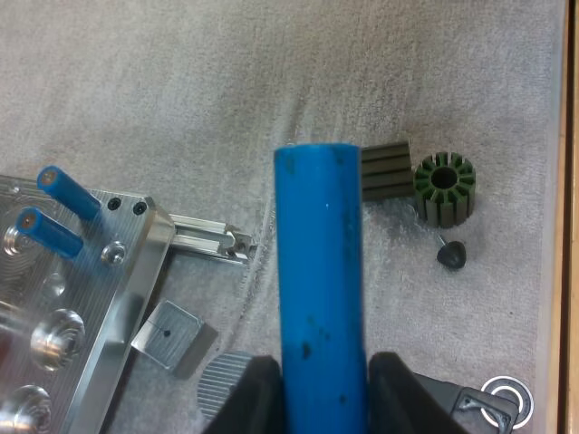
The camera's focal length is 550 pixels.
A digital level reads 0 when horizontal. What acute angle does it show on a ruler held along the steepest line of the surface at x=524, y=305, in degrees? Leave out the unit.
0
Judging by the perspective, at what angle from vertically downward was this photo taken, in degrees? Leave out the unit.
29
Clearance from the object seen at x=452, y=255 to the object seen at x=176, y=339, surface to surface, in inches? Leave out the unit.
6.5
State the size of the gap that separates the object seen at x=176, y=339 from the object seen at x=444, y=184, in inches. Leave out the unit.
6.5
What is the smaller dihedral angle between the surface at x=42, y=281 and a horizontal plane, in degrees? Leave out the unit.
1
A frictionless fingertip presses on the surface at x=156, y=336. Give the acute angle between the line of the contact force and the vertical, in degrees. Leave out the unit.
2
